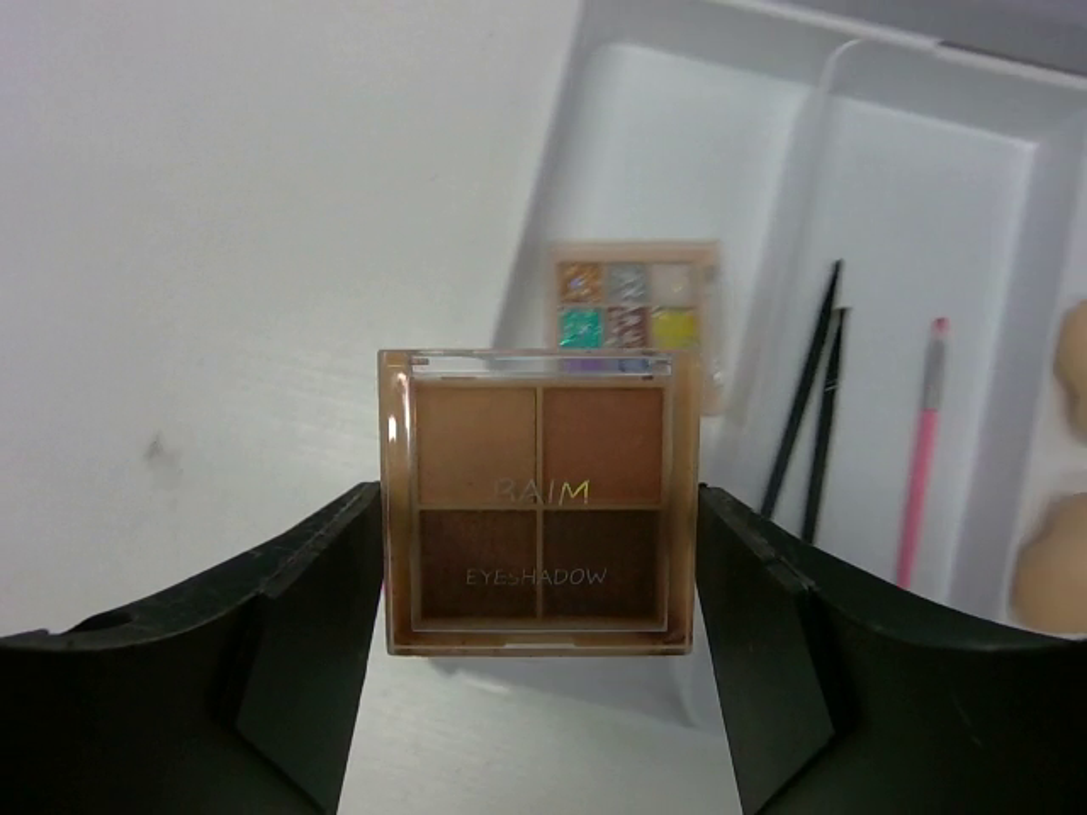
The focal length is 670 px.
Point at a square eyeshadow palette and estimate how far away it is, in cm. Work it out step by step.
Position in the image: (624, 296)
Opposite edges: (552, 328), (717, 328)
Apparent size = 717 - 552 = 165 px
Actual size: about 6.7 cm
Depth = focal length * actual size / apparent size = 670 * 6.7 / 165 = 27.2 cm
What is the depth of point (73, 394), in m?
0.279
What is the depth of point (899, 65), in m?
0.260
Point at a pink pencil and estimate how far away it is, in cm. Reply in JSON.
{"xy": [938, 340], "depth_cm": 27.0}
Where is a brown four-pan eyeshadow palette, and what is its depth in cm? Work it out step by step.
Position in the image: (540, 467)
Opposite edges: (386, 502), (693, 502)
Apparent size = 693 - 386 = 307 px
Actual size: about 6.3 cm
Depth = focal length * actual size / apparent size = 670 * 6.3 / 307 = 13.7 cm
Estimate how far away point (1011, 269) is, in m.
0.273
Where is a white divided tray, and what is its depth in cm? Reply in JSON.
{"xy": [799, 140], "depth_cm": 27.9}
